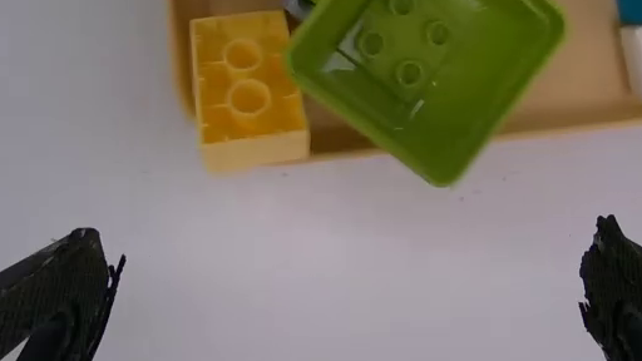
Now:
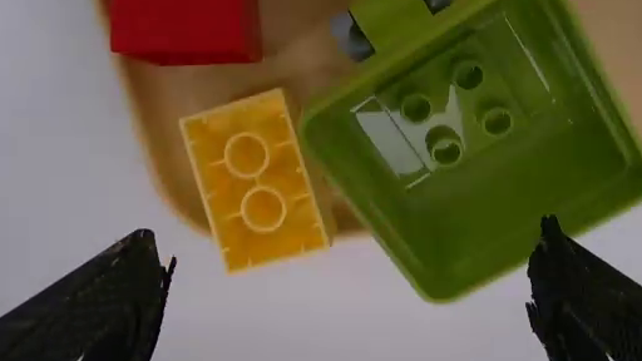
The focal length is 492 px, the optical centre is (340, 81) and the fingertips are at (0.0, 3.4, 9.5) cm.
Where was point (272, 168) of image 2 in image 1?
[264, 70]
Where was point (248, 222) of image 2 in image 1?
[232, 108]
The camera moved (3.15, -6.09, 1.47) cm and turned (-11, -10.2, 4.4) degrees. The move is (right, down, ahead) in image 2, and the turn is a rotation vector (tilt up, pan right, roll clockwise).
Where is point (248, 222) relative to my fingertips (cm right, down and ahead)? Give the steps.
Same point in image 1: (232, 108)
Lens distortion: small
Without the rotation = (232, 108) rotated by (11, 10.2, -4.4) degrees = (320, 18)
Shift in y = 18 - 222 = -204 px
Pixels from centre = 18 - 81 = -63 px
Depth = (focal length · move down - pixels from centre · move ahead) / shift = (492 · (-6.09) - (-63) · 1.47) / (-204) = (-2996.28 - (-92.61)) / (-204) = -2903.67 / (-204) = 14.2 cm
Right of the camera = (x - centre x) · depth / focal length = (248 - 340) · 14.2 / 492 = -2.7 cm
Down from the camera = (y - centre y) · depth / focal length = (222 - 81) · 14.2 / 492 = 4.1 cm
From the fingertips = (right, down, depth) - fingertips = (-2.7, 4.1, 14.2) - (0.0, 3.4, 9.5) = (-2.7, 0.7, 4.7) cm
Between the fingers? no
